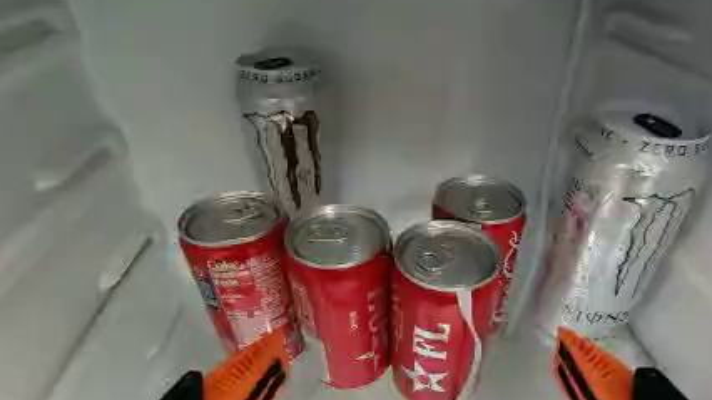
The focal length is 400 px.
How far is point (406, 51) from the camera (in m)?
0.307
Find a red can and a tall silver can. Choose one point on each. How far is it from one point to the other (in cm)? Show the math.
Red can: pixel (447, 261), depth ≈ 19.5 cm
Tall silver can: pixel (640, 153), depth ≈ 18.8 cm
Offset across the image ≈ 10.5 cm
Depth offset = 19.5 - 18.8 = 0.7 cm
Total distance = sqrt(offset across the image^2 + depth offset^2) = sqrt(10.5^2 + 0.7^2) = 10.5 cm
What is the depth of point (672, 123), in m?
0.204
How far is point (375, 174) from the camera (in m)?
0.357
